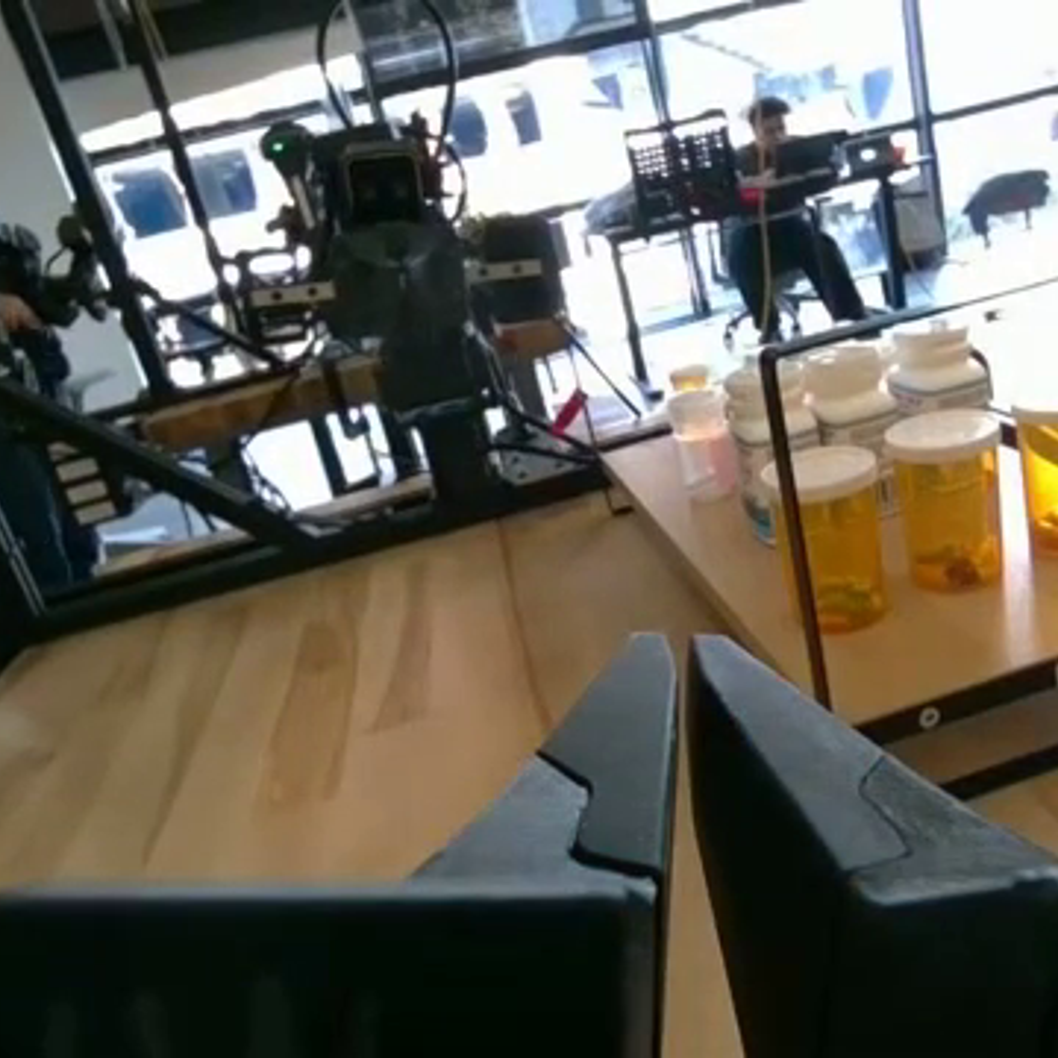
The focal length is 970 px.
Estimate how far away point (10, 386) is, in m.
0.697
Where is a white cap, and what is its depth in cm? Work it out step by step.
Location: (953, 436)
Edge pixels: (886, 436), (997, 436)
Apparent size = 997 - 886 = 111 px
True size ≈ 4.2 cm
Distance = focal length × true size / apparent size = 970 × 4.2 / 111 = 36.7 cm
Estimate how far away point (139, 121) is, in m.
3.185
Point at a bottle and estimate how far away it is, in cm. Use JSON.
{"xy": [856, 409], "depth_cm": 45.7}
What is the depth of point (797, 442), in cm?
45.1
